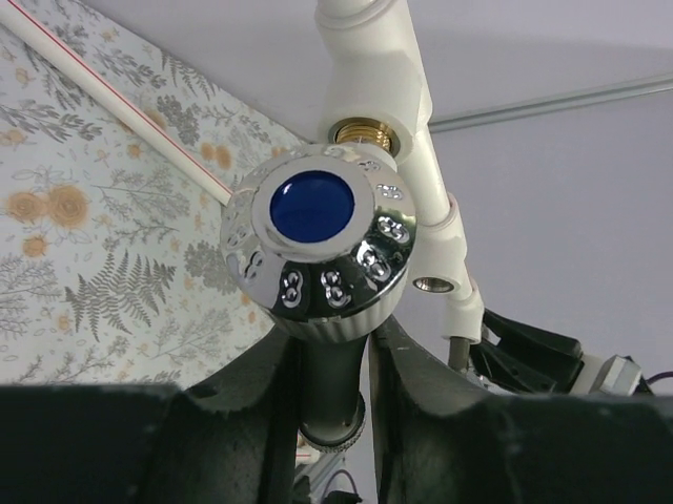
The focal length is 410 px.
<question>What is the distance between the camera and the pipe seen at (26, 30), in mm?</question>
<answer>404mm</answer>
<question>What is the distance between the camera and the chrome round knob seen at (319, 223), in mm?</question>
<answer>84mm</answer>
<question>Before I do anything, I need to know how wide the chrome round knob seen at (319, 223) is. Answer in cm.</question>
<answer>4.1cm</answer>
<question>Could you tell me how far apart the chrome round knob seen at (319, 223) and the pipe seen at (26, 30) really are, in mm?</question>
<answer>493mm</answer>
